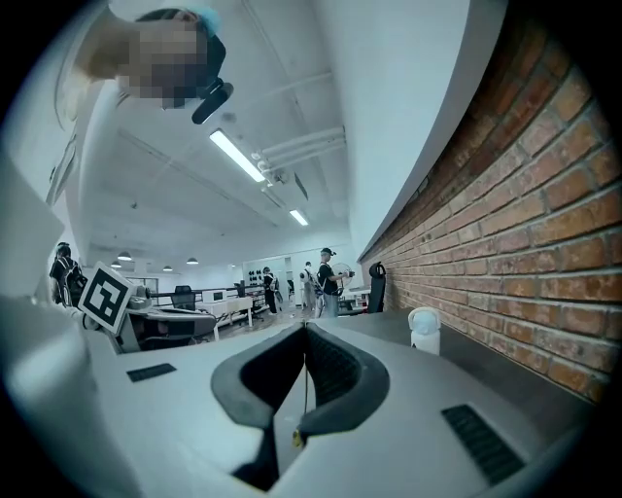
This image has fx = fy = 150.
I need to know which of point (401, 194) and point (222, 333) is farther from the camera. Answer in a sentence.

Point (222, 333) is more distant.

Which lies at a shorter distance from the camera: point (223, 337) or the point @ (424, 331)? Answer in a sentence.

The closer one is the point @ (424, 331).

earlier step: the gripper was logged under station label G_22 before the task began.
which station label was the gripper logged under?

station label G_22

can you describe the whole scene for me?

a gripper with dark padded jaws fills the lower middle of a round fisheye view, with a brick wall running along the right. behind it is a bright white room with ceiling lights, desks and a few people standing around. a blurred-out face shows at the top left.

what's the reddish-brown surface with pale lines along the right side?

it's a brick wall.

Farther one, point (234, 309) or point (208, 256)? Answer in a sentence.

Point (208, 256), it's more distant.

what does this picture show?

a fisheye view from a gripper with dark jaws, looking across a work surface into a bright room with several people in the background.

